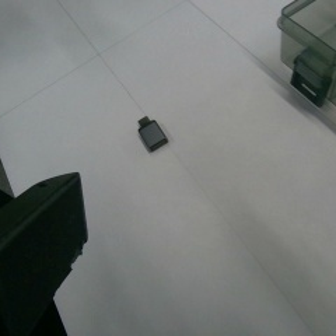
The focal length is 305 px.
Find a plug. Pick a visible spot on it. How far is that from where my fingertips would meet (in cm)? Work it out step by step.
Where the fingertips would meet: pixel (230, 191), depth ≈ 11.2 cm
Plug: pixel (151, 133), depth ≈ 20.6 cm
Forward = object depth - fingertip depth = 20.6 - 11.2 = 9.4 cm
Right of the fingertips ≈ -4.5 cm
Down from the fingertips ≈ -3.2 cm
Distance = √(forward² + right² + down²) = √(9.4² + (-4.5)² + (-3.2)²) = 10.9 cm
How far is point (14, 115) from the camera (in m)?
0.246
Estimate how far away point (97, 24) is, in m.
0.275
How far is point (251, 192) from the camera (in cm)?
18.4
